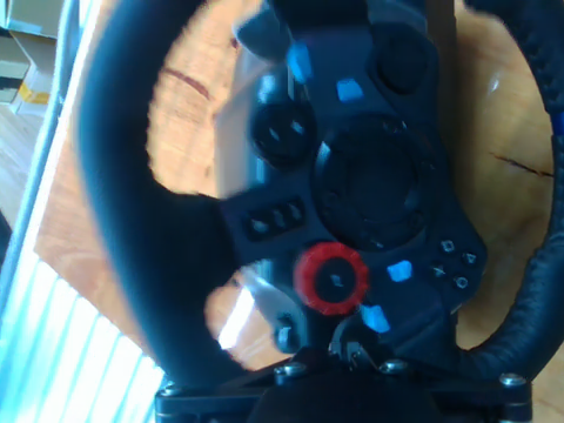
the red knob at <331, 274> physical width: 1.4 inches.
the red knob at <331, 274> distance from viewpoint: 10.1 inches.
